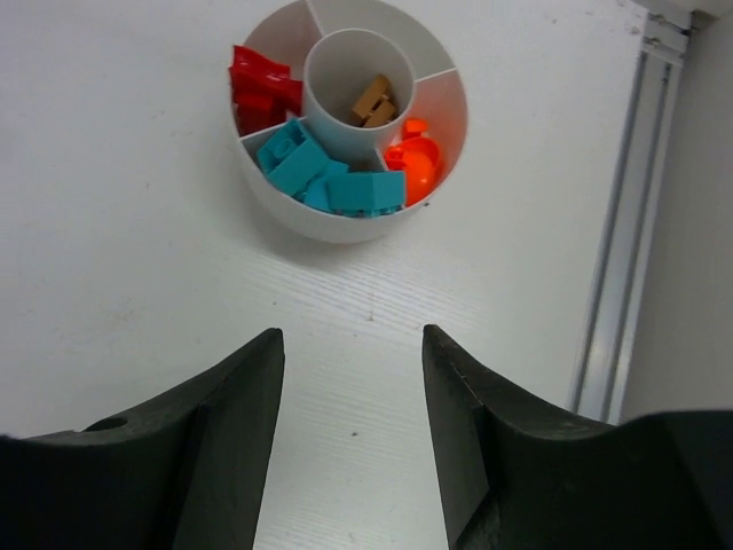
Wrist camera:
Q1. what is distance of the surface at 551,110 to the camera
In mm, please. No need to be exact.
A1. 412 millimetres.

Q2. distance the surface at 111,81 and the surface at 364,218
In mm, please. No need to be exact.
A2. 238 millimetres.

Q3. Where along the depth axis is the surface at 364,218, counting from the camera (mm)? No need to be exact.
A3. 259 millimetres.

Q4. So how far away from us is the surface at 111,81 in this picture (mm)? No need to be exact.
A4. 339 millimetres.

Q5. What's the distance to the surface at 253,70 from the camera position (mm)? No need to be exact.
A5. 253 millimetres.

Q6. Tell me the distance from the camera to the surface at 154,205. In mm, please. No need to be exact.
A6. 332 millimetres.

